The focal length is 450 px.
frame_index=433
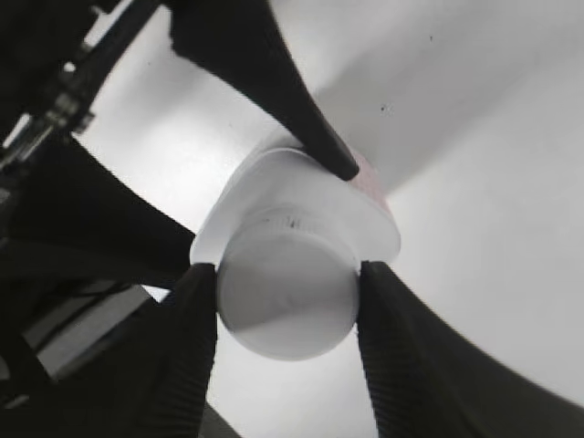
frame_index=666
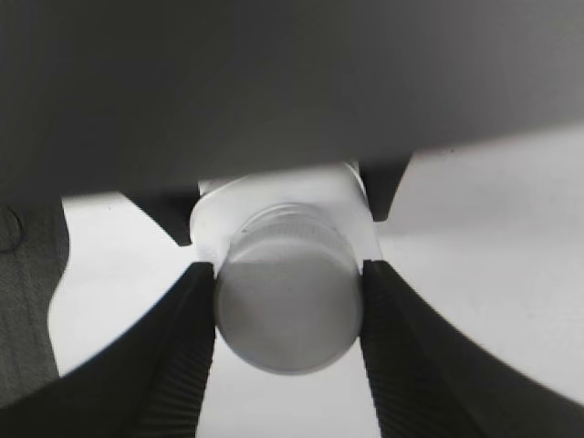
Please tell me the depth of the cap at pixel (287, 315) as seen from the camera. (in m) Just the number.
0.115
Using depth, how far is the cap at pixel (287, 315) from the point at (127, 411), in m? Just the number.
0.058
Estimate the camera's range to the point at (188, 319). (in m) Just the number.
0.091
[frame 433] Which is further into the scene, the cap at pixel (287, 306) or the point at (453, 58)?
point at (453, 58)
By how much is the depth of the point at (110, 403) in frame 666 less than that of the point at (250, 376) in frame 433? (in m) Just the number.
0.215
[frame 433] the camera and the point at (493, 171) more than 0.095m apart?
Yes.
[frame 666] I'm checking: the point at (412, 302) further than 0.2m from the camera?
No.
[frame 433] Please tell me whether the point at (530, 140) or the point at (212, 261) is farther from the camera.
point at (530, 140)
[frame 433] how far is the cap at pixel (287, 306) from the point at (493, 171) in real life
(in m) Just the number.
0.146
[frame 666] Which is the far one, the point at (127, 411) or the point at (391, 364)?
point at (391, 364)
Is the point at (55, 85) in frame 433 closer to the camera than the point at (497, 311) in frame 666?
Yes.
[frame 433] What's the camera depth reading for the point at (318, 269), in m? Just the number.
0.115
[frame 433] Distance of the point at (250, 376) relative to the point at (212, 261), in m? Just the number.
0.161
